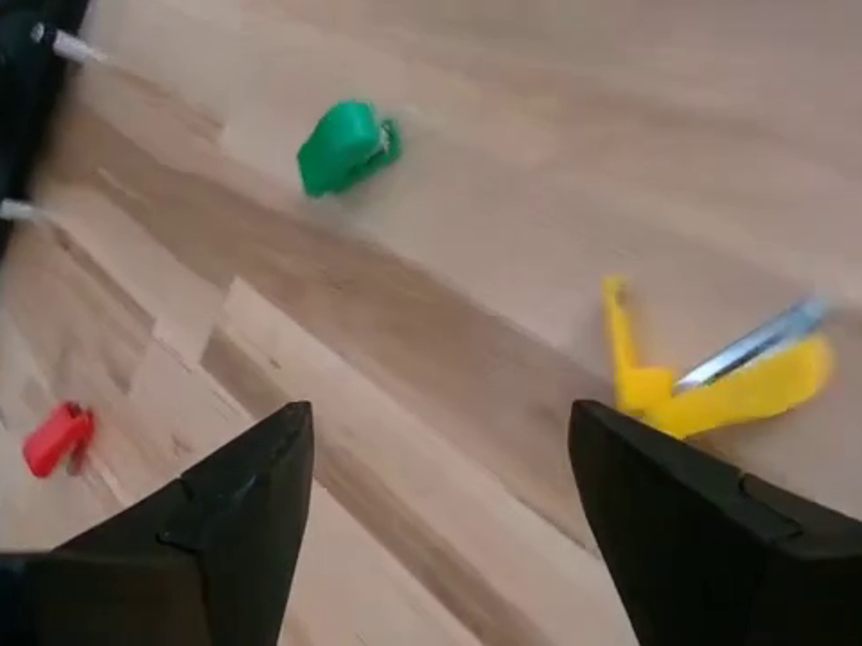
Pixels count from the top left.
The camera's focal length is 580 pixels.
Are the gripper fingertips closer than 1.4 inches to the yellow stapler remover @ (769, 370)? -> Nope.
